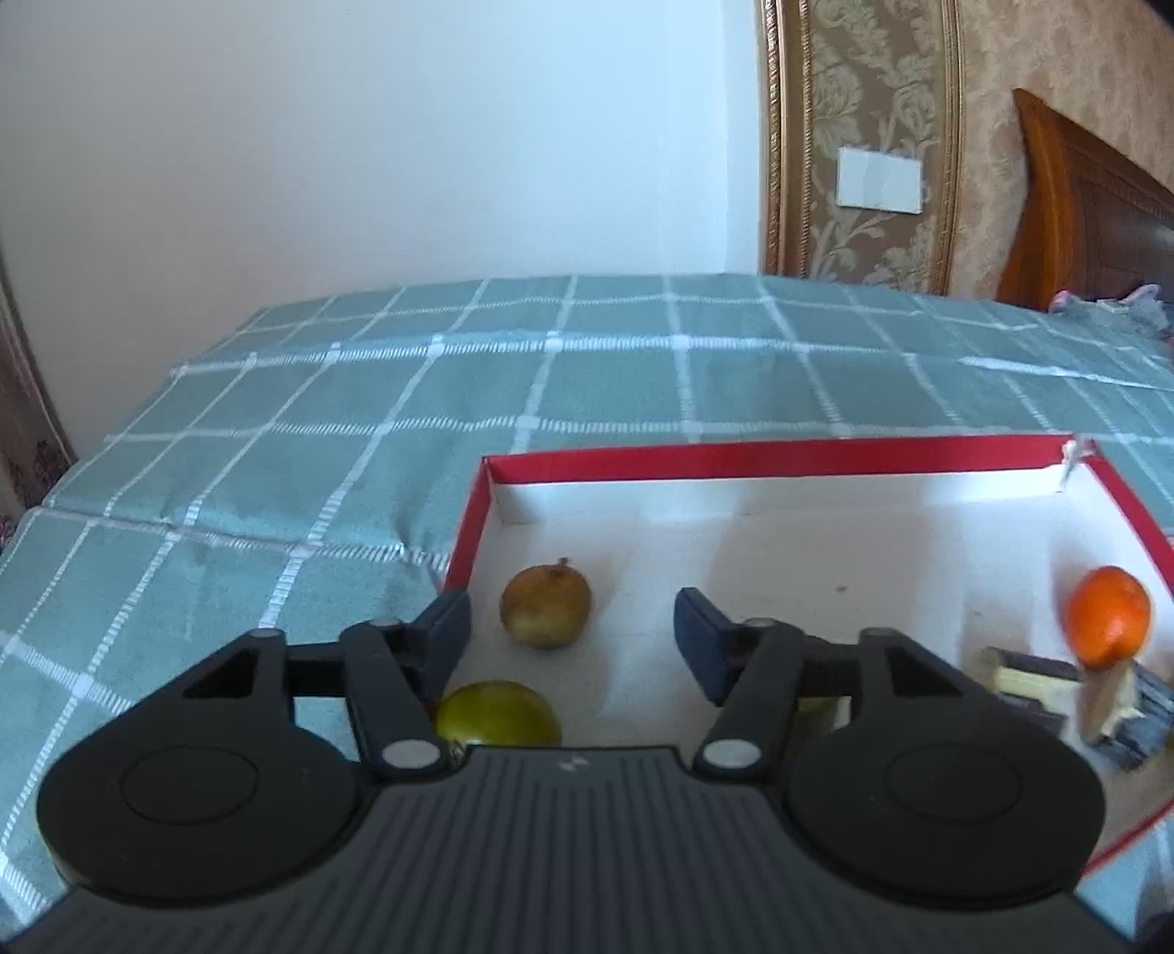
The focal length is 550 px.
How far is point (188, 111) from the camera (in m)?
0.50
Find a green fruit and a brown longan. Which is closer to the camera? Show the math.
Green fruit: at (500, 714), depth ≈ 12.8 cm
Brown longan: at (545, 606), depth ≈ 17.0 cm
Depths: 12.8 < 17.0
Answer: green fruit
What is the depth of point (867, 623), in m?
0.17
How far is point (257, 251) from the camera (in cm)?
64.2
